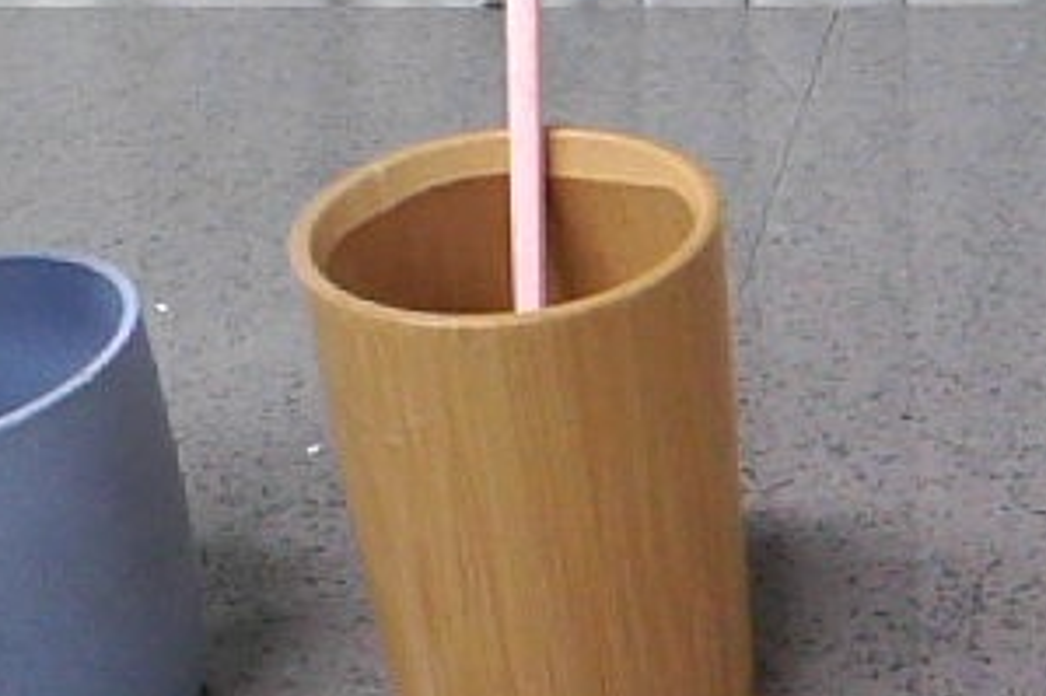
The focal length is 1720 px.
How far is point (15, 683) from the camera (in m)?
0.356
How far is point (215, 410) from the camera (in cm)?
51.5
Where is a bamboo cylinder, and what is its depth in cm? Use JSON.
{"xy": [543, 477], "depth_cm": 30.9}
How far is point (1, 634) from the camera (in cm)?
34.7
